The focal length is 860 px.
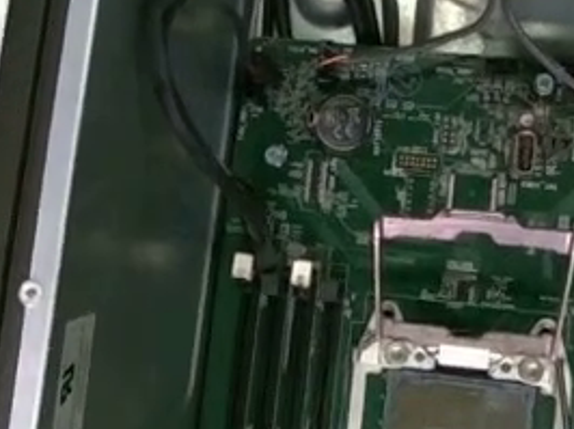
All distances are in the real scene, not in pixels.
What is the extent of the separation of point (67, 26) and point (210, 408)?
7.10 inches

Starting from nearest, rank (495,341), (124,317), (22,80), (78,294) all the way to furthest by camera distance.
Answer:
(22,80) < (78,294) < (124,317) < (495,341)

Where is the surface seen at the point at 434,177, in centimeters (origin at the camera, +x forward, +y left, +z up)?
(30.7, -5.3, 1.3)

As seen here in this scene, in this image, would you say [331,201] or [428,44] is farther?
[331,201]

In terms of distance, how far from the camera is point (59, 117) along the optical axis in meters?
0.174

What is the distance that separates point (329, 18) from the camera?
0.333 meters

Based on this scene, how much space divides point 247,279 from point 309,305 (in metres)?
0.025

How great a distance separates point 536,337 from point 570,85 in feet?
0.292

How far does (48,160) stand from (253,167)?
0.150 meters

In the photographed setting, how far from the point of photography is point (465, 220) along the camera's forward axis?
252 mm

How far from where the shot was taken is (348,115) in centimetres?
30.9

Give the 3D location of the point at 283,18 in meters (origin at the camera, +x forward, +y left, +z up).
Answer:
(0.333, 0.001, 0.077)

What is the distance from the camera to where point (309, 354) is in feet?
1.021

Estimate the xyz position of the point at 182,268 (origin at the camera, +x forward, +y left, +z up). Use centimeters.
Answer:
(28.8, 3.3, -1.7)

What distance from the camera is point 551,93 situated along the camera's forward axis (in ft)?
0.982

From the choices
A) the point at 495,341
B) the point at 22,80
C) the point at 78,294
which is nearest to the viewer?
the point at 22,80

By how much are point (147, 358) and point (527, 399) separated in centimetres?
12.7

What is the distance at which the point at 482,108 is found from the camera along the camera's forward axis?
30.4 cm

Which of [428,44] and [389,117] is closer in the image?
[428,44]

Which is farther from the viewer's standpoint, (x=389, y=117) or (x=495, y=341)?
(x=389, y=117)

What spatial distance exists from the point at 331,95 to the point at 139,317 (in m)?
0.109

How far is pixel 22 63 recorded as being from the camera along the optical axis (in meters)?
0.174

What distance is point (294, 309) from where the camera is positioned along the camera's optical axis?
0.312 meters
